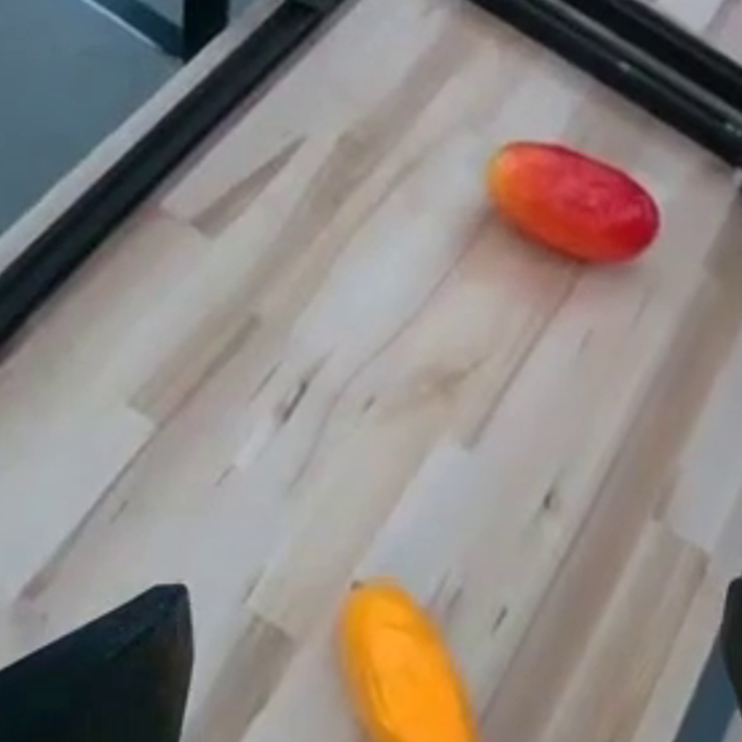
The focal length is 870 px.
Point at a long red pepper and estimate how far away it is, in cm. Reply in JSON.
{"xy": [574, 202], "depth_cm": 53.8}
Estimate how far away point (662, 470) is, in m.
0.54
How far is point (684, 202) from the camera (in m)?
0.63
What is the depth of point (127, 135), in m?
0.53
